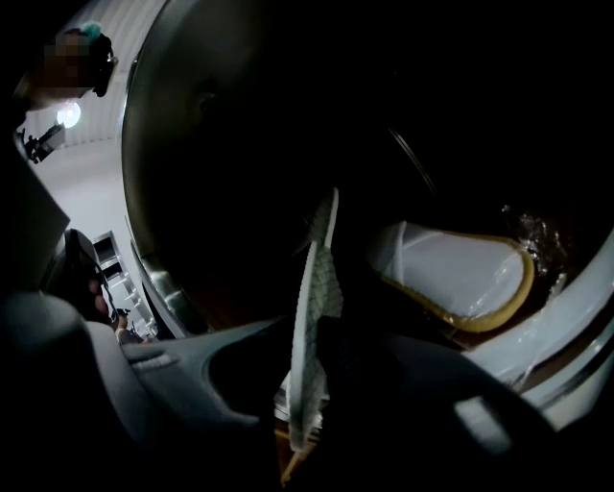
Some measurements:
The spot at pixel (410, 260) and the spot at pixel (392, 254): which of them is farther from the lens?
the spot at pixel (392, 254)
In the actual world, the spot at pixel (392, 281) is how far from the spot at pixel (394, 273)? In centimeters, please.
0.9 centimeters
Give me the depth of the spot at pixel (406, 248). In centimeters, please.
14.5 centimeters
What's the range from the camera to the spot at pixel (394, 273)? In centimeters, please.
14.4 centimeters
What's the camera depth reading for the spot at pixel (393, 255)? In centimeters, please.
15.5 centimeters
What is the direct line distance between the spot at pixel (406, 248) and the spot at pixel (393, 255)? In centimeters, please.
1.6 centimeters
